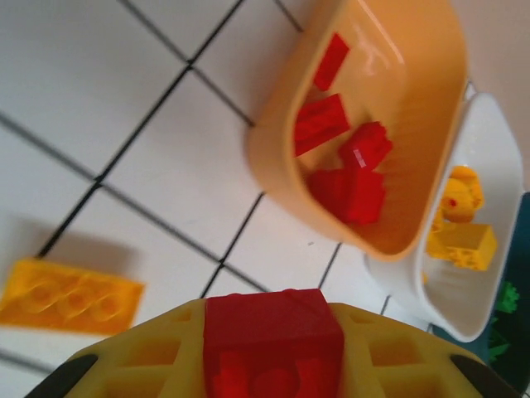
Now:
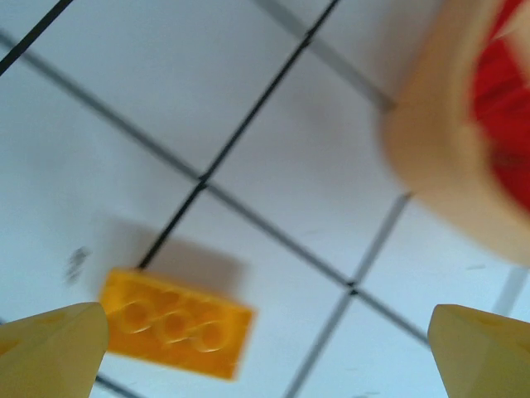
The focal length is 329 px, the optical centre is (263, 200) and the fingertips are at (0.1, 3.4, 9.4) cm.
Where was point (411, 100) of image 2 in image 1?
[265, 125]
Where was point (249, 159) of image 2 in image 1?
[139, 163]
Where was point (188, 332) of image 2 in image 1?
[88, 305]
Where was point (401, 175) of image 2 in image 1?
[257, 178]
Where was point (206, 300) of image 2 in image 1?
[103, 279]
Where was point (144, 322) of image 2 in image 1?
[49, 300]
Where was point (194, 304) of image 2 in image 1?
[93, 283]
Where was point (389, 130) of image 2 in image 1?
[251, 144]
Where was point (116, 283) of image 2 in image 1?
[22, 271]
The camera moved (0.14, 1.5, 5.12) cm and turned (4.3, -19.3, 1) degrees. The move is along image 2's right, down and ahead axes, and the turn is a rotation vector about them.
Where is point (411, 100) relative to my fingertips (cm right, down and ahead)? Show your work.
In image 1: (265, 125)
Lens distortion: small
Without the rotation = (265, 125) rotated by (-4.3, 19.3, -1) degrees = (378, 146)
Parallax in y = 146 - 100 = 46 px
Pixels from centre = 146 - 200 = -54 px
Depth = (focal length × move down - pixels from centre × move ahead) / parallax = (329 × 1.5 - (-54) × 5.12) / 46 = (493.5 - (-276.48)) / 46 = 769.98 / 46 = 16.7 cm
Right of the camera = (x - centre x) × depth / focal length = (411 - 263) × 16.7 / 329 = 7.5 cm
Down from the camera = (y - centre y) × depth / focal length = (100 - 200) × 16.7 / 329 = -5.1 cm
From the fingertips = (right, down, depth) - fingertips = (7.5, -5.1, 16.7) - (0.1, 3.4, 9.4) = (7.4, -8.5, 7.3) cm
If I closed now, would that point be between the fingertips? no
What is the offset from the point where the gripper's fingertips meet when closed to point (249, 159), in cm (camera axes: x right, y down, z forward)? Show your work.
In image 1: (139, 163)
Lens distortion: small
Without the rotation = (139, 163) rotated by (-4.3, 19.3, -1) degrees = (255, 191)
Parallax in y = 191 - 159 = 32 px
Pixels from centre = 191 - 200 = -9 px
Depth = (focal length × move down - pixels from centre × move ahead) / parallax = (329 × 1.5 - (-9) × 5.12) / 32 = (493.5 - (-46.08)) / 32 = 539.58 / 32 = 16.9 cm
Right of the camera = (x - centre x) × depth / focal length = (249 - 263) × 16.9 / 329 = -0.7 cm
Down from the camera = (y - centre y) × depth / focal length = (159 - 200) × 16.9 / 329 = -2.1 cm
From the fingertips = (right, down, depth) - fingertips = (-0.7, -2.1, 16.9) - (0.1, 3.4, 9.4) = (-0.8, -5.5, 7.5) cm
If I closed now, would that point be between the fingertips? no
